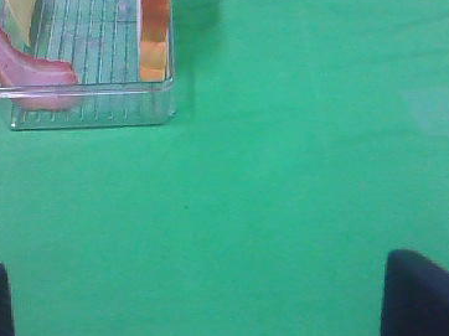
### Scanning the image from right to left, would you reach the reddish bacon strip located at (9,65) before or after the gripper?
after

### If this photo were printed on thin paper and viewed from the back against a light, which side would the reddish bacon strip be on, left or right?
right

